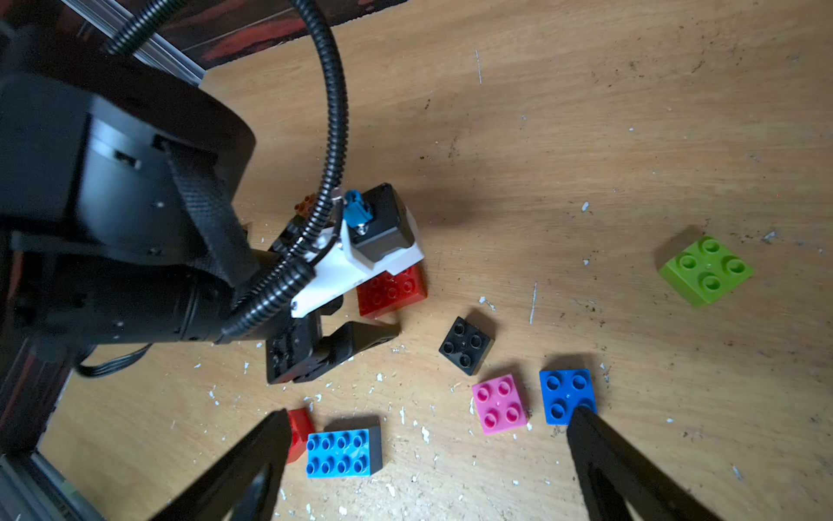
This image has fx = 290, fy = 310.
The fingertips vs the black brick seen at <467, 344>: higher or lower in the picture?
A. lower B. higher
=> A
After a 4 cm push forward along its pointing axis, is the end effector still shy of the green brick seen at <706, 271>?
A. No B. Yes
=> B
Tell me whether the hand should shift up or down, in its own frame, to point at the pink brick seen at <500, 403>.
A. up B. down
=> B
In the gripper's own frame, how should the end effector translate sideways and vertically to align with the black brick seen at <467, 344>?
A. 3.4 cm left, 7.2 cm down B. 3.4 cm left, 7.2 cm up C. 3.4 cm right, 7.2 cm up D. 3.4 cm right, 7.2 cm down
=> D
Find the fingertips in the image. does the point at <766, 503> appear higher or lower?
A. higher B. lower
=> B
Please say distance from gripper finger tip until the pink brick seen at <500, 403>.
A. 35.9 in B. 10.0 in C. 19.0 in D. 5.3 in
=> D
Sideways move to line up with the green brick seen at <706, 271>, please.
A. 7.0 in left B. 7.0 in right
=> B
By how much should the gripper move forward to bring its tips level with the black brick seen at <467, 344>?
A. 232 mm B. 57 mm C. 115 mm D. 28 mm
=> C
